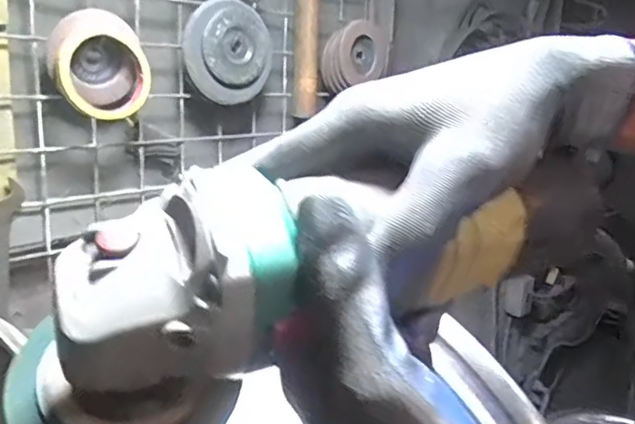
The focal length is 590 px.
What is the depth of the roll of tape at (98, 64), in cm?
59.0
